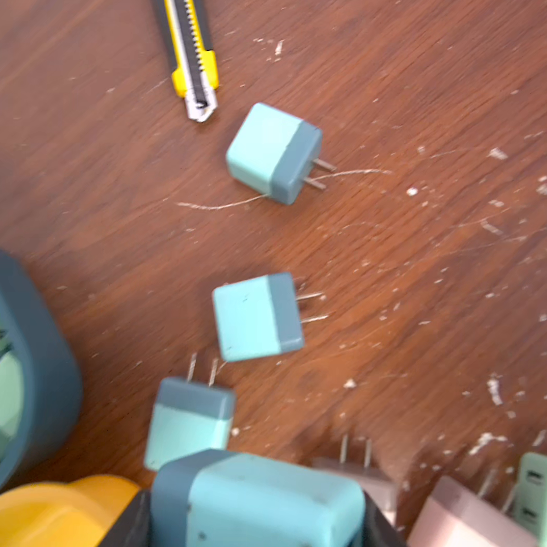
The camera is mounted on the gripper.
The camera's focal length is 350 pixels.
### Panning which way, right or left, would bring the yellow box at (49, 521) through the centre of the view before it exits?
left

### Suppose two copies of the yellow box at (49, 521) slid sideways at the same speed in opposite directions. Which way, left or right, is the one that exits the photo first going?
left

